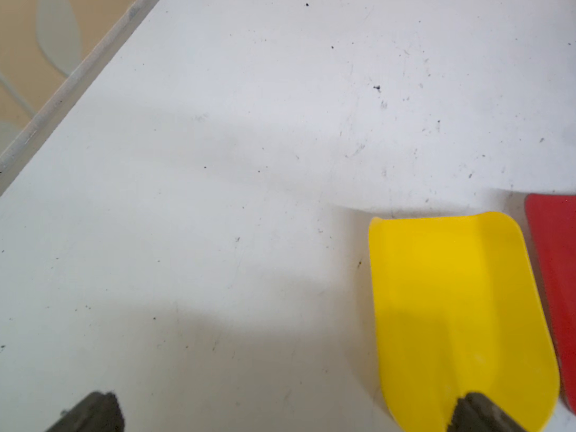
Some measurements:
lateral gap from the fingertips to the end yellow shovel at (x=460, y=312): right by 72 mm
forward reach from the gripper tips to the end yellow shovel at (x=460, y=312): 49 mm
